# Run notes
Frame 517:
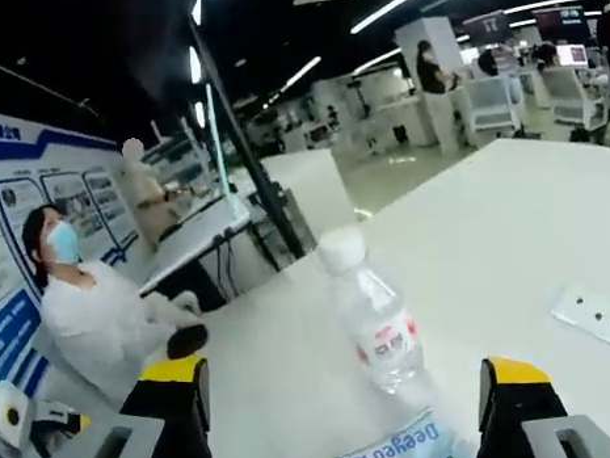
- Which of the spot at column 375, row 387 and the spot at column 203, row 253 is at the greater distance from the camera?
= spot at column 203, row 253
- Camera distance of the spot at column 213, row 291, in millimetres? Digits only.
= 1908
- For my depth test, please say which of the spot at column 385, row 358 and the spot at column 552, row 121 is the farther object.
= spot at column 552, row 121
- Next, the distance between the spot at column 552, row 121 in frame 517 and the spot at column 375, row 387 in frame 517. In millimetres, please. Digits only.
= 2806
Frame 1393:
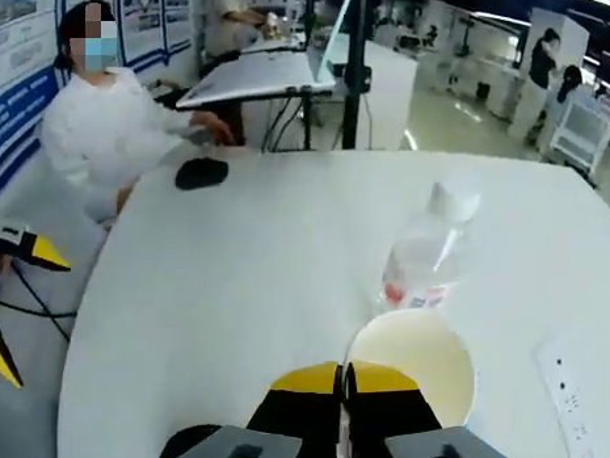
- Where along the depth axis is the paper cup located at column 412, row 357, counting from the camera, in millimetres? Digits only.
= 116
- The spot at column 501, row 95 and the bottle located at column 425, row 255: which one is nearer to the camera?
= bottle located at column 425, row 255
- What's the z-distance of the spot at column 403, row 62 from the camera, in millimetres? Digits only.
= 1522
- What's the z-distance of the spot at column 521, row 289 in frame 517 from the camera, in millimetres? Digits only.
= 254
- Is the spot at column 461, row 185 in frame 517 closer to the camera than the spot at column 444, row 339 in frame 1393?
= No.
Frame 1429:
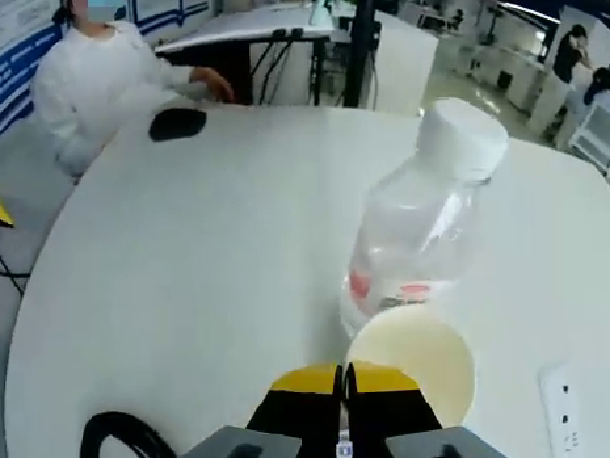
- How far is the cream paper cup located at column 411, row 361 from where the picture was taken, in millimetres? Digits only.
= 116
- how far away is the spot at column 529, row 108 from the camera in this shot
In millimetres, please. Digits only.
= 2499
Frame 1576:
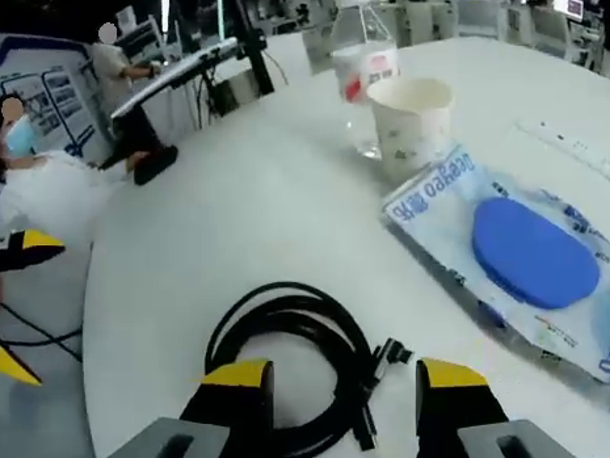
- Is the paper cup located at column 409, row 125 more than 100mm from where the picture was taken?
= Yes.
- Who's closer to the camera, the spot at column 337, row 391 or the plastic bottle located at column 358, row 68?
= spot at column 337, row 391
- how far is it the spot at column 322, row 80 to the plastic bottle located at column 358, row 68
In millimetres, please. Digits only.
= 363
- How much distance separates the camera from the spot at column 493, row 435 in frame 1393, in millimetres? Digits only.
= 163
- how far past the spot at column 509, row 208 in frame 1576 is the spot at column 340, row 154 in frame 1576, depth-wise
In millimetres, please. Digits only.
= 131
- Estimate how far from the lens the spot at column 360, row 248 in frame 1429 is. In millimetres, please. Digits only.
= 140
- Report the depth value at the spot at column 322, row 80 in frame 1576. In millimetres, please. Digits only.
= 521
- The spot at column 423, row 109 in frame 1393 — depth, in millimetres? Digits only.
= 2935
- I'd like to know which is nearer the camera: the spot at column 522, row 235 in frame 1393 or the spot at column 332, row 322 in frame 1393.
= spot at column 332, row 322 in frame 1393
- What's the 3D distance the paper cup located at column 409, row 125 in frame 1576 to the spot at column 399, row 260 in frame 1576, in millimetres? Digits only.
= 96
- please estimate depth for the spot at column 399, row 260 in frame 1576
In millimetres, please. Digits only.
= 183
